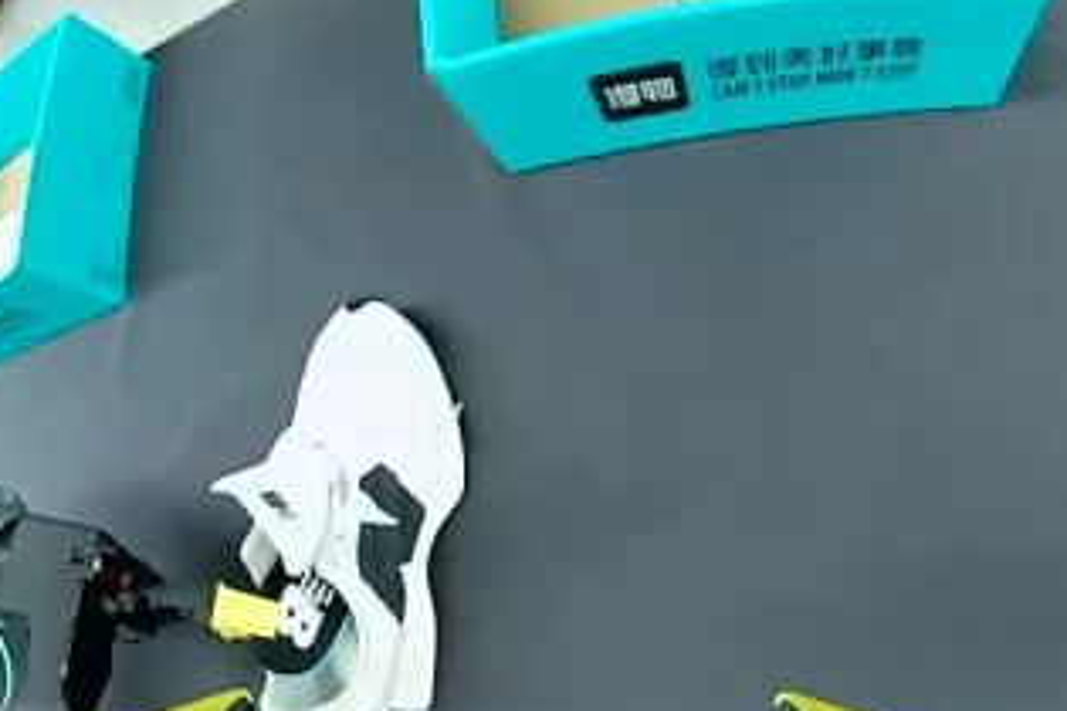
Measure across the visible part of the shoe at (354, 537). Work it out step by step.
Actual size ≈ 24.8 cm
Edges: (313, 345), (391, 709)
Apparent size = sqrt((391 - 313)^2 + (709 - 345)^2) = 372 px
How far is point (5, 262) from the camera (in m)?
0.58
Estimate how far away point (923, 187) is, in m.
0.40
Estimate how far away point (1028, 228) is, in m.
0.37
